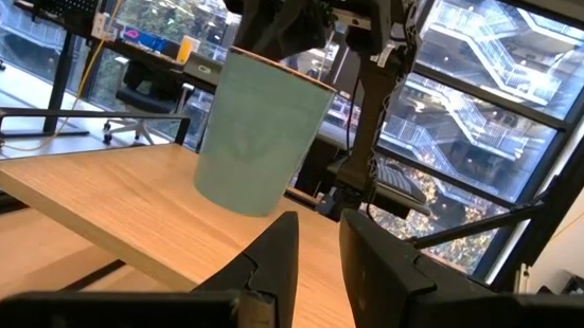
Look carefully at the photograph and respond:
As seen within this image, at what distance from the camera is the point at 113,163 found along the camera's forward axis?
0.269 meters

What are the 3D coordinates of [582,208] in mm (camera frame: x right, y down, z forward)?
(2444, 380, 2876)

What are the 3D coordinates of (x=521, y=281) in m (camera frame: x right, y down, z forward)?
(0.412, 0.212, 0.609)

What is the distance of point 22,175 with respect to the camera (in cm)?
20.2

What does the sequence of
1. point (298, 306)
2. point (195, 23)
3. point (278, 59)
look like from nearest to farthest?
1. point (298, 306)
2. point (278, 59)
3. point (195, 23)

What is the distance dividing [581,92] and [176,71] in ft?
10.898

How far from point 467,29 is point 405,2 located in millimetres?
3109

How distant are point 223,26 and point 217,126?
3.467 metres

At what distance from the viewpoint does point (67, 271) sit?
0.339m

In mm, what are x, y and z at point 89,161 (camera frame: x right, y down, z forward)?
(-153, -2, 256)

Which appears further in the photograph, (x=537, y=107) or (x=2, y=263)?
(x=537, y=107)

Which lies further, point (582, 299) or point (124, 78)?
point (124, 78)

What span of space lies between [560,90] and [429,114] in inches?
42.93

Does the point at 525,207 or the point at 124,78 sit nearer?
the point at 525,207

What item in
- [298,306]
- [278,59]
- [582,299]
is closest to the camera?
[582,299]

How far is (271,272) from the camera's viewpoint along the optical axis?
0.216 feet

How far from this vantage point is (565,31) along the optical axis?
2.953 m

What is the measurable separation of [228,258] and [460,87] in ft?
11.296

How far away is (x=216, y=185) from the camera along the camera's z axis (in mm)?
230

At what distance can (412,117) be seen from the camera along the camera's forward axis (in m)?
3.308

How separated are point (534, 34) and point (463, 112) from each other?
33.82 inches

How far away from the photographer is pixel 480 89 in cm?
313.2

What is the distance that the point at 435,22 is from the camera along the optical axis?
3.153 m
